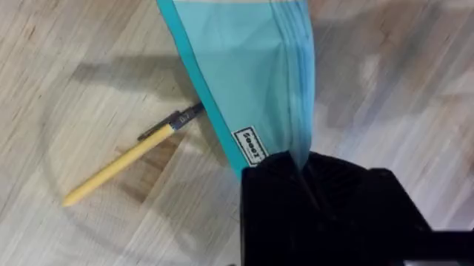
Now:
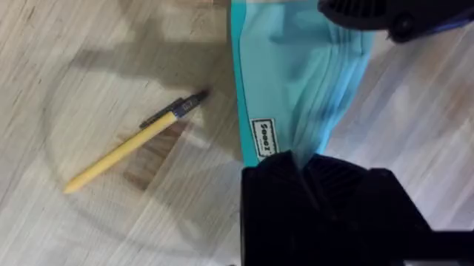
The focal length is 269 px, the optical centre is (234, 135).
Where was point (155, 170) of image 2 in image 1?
[152, 181]
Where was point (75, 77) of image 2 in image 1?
[74, 92]
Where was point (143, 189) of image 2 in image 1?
[141, 201]
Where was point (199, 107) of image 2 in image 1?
[195, 119]
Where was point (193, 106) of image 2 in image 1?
[190, 118]
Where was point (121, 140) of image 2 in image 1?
[119, 153]
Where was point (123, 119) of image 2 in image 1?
[121, 131]
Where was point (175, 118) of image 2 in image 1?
[173, 130]
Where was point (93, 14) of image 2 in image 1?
[93, 31]
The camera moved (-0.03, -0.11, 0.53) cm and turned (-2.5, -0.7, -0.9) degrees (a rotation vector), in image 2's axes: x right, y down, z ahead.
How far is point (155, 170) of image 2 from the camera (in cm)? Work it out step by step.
Match in image 1: (152, 181)
Lens distortion: small
Without the rotation = (152, 181) rotated by (2.5, 0.7, 0.9) degrees = (155, 168)
Parallax in y = 168 - 170 = -2 px, too small to triangulate
Depth by eye ~ 24.5 cm
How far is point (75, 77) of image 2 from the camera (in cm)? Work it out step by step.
Match in image 1: (74, 92)
Lens distortion: small
Without the rotation = (74, 92) rotated by (2.5, 0.7, 0.9) degrees = (78, 78)
Parallax in x = 78 - 75 = 3 px, too small to triangulate
Depth by eye ~ 22.1 cm
